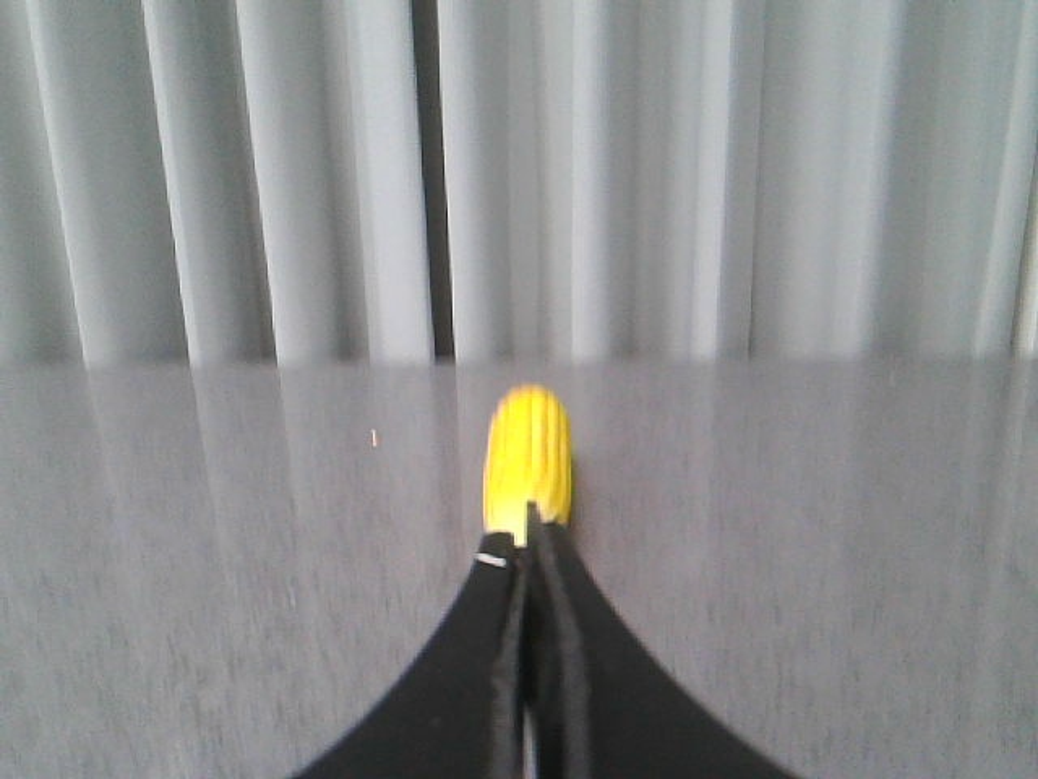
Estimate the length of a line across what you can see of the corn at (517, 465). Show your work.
True span ≈ 4.8 cm
Edge pixels: (484, 465), (573, 465)
Span in the image = 573 - 484 = 89 px
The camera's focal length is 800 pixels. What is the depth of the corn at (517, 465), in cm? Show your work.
Depth = focal length * true span / span in the image = 800 * 4.8 / 89 = 43.1 cm
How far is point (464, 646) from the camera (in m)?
0.08
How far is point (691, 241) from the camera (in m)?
0.72
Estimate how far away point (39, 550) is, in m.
0.42
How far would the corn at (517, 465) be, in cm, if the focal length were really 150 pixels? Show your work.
Depth = focal length * true span / span in the image = 150 * 4.8 / 89 = 8.1 cm
